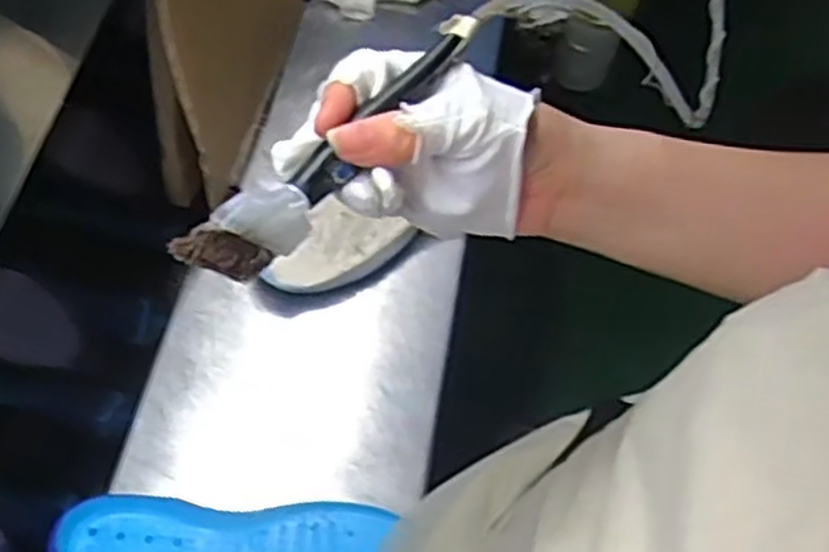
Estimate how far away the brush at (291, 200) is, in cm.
35.2
